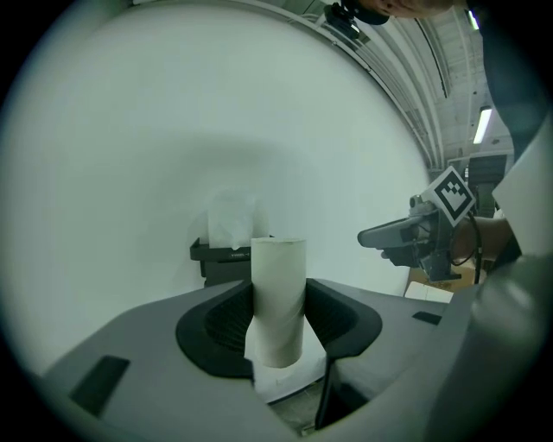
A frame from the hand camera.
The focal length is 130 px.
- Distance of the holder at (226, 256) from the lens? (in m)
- 0.210 m
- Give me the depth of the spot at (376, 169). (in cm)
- 57.6 cm
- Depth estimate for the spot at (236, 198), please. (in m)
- 0.302 m
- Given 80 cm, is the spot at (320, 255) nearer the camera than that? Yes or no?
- yes
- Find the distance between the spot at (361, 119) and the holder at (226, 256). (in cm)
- 88.2 cm
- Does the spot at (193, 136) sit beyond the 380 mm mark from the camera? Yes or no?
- no
